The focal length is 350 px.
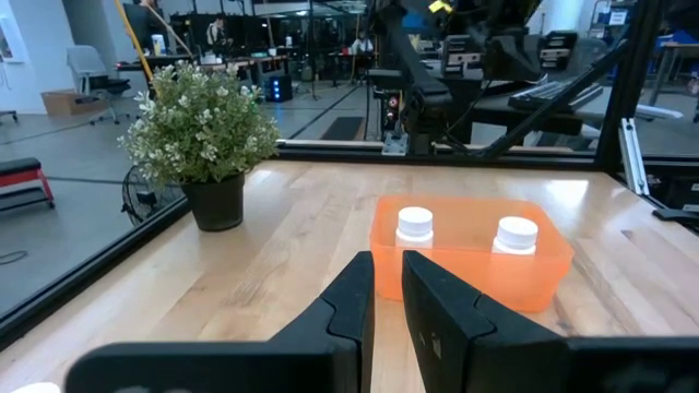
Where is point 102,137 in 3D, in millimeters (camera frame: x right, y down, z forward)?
(-2689, -684, 3757)

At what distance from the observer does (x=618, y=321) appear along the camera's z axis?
0.320m

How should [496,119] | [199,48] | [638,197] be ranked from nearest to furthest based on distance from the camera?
1. [638,197]
2. [496,119]
3. [199,48]

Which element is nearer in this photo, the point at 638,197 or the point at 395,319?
the point at 395,319

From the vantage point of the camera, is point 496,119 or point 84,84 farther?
point 84,84

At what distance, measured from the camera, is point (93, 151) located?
130.52 inches

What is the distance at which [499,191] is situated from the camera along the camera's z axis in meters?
0.597

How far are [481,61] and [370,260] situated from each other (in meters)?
0.484

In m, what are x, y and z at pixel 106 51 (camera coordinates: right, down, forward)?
(-3.082, -1.865, 4.378)

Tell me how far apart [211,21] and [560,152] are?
3.862 meters

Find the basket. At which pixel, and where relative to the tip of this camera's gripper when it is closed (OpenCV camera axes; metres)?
(471, 268), offset (0.097, 0.042, 0.210)

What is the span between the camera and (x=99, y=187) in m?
2.506

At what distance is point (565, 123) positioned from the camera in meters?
0.887

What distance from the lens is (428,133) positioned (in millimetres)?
720

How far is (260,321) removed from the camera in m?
0.327

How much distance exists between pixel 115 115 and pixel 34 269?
315.9 centimetres

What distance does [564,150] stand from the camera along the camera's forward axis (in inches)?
29.25

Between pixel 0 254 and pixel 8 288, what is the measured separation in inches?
14.82
